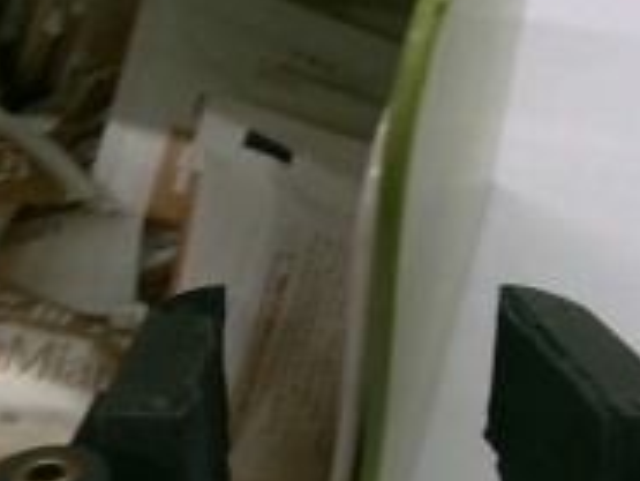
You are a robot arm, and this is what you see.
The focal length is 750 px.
Query: What's the depth of point [209, 254] in this frame? Report lengths in cm. Tell me briefly.
Result: 12.4 centimetres, roughly.
Query: How far away does point [29, 389] sit from the point where this was shot? Report lengths in cm. Tell me briefly.
Result: 10.3 centimetres, roughly.
Query: Checking: how far is point [448, 368] from my camera right now? Report lengths in cm. Tell me briefly.
Result: Roughly 18.6 centimetres.
Query: how far away is point [105, 275] from the camera in this shot
Report lengths in cm. Answer in a sentence.
Result: It's 13.4 centimetres away.
Query: Out of point [638, 378] and point [181, 102], which one is the farther away? Answer in a sentence.
Result: The farther one is point [181, 102].
Query: Tell me if point [57, 271] is beyond 5.3 centimetres from the camera.
Result: Yes.
